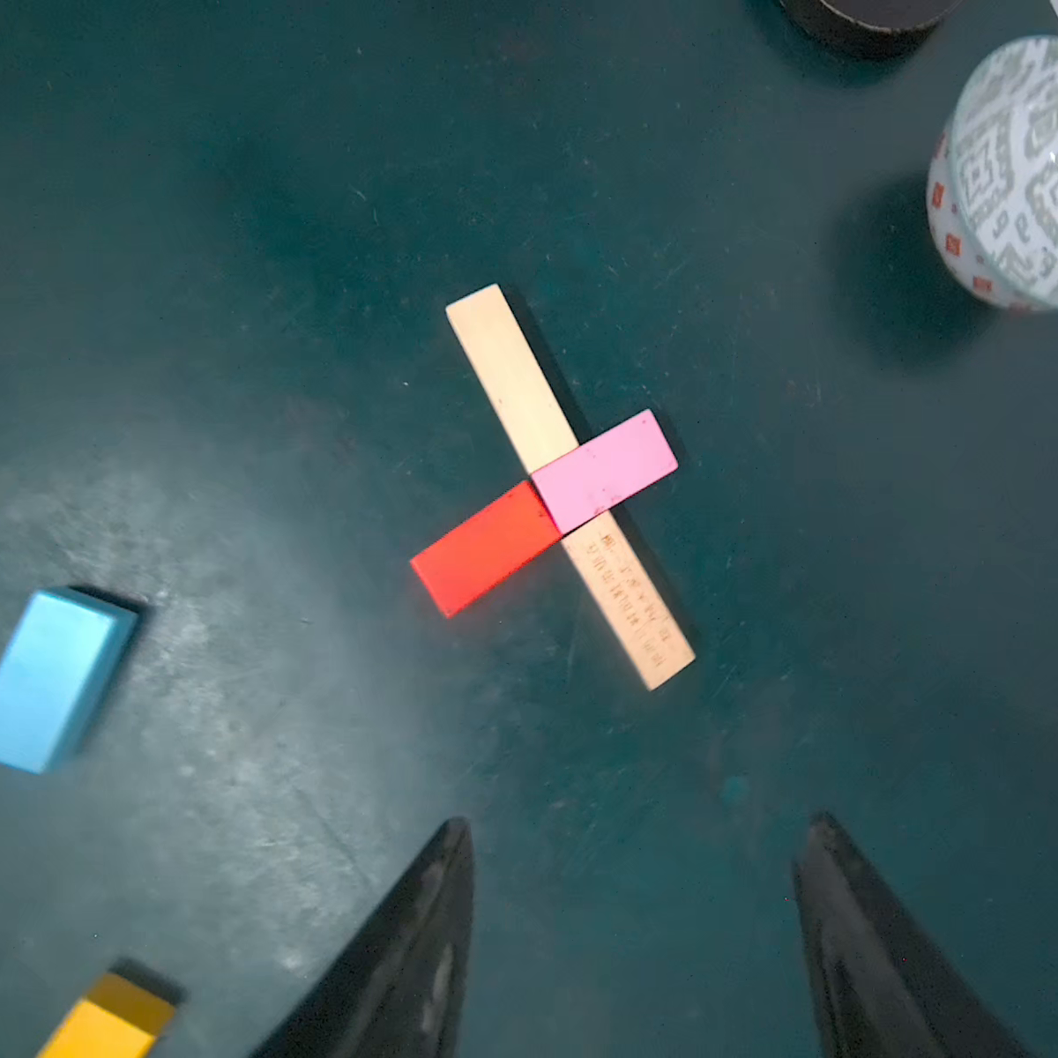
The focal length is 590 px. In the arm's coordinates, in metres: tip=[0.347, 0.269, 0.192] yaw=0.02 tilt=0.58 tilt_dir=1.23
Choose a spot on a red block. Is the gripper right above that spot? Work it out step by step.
Red block: at (508, 534)
Spot straight below the gripper: (530, 669)
Offset right in the picture ≈ -0.013 m
Offset up in the picture ≈ 0.057 m
Picture right, in the arm's axes = (cos(yaw), sin(yaw)) = (cos(0.02), sin(0.02)) = (1.000, 0.020)
Picture up, in the arm's axes = (-sin(yaw), cos(yaw)) = (-0.020, 1.000)
Move = offset right · picture right + offset up · picture up = -0.013 · (1.000, 0.020) + 0.057 · (-0.020, 1.000) = (-0.014, 0.057) m
Target = tip + move = (0.347, 0.269) + (-0.014, 0.057) = (0.333, 0.326) m
Length of the move = √((-0.014)² + 0.057²) = 0.059 m
Lined up (within 0.02 m)? 0.059 ≥ 0.02, so no
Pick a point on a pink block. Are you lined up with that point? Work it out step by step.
Pink block: at (596, 475)
Spot straight below the gripper: (530, 669)
Offset right in the picture ≈ 0.027 m
Offset up in the picture ≈ 0.082 m
Picture right, in the arm's axes = (cos(yaw), sin(yaw)) = (cos(0.02), sin(0.02)) = (1.000, 0.020)
Picture up, in the arm's axes = (-sin(yaw), cos(yaw)) = (-0.020, 1.000)
Move = offset right · picture right + offset up · picture up = 0.027 · (1.000, 0.020) + 0.082 · (-0.020, 1.000) = (0.025, 0.083) m
Target = tip + move = (0.347, 0.269) + (0.025, 0.083) = (0.372, 0.352) m
Length of the move = √(0.025² + 0.083²) = 0.087 m
Lined up (within 0.02 m)? 0.087 ≥ 0.02, so no
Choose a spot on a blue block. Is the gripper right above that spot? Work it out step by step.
Blue block: at (49, 681)
Spot straight below the gripper: (530, 669)
Offset right in the picture ≈ -0.184 m
Offset up in the picture ≈ 0.002 m
Picture right, in the arm's axes = (cos(yaw), sin(yaw)) = (cos(0.02), sin(0.02)) = (1.000, 0.020)
Picture up, in the arm's axes = (-sin(yaw), cos(yaw)) = (-0.020, 1.000)
Move = offset right · picture right + offset up · picture up = -0.184 · (1.000, 0.020) + 0.002 · (-0.020, 1.000) = (-0.184, -0.002) m
Target = tip + move = (0.347, 0.269) + (-0.184, -0.002) = (0.163, 0.267) m
Length of the move = √((-0.184)² + (-0.002)²) = 0.184 m
Lined up (within 0.02 m)? 0.184 ≥ 0.02, so no
